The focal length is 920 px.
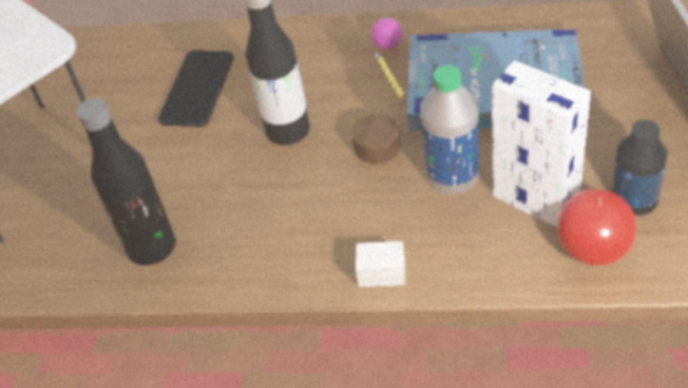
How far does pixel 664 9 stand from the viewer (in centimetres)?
108.4

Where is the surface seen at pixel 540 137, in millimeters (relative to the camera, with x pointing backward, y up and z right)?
(-972, 60, 209)

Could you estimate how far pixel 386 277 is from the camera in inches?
40.45

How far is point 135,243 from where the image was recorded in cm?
106.7

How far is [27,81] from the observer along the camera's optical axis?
1.032 metres

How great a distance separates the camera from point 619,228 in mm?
970

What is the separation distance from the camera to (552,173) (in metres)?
1.001

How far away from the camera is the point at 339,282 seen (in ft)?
3.450

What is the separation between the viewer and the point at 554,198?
1.029 m

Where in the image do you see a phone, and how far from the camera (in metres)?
(196, 88), 1.278 metres

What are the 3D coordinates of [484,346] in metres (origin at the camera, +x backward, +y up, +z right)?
(-1.976, -0.321, 0.298)

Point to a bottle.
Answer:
[275, 70]

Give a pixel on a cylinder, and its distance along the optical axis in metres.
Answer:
(376, 138), 1.144 metres
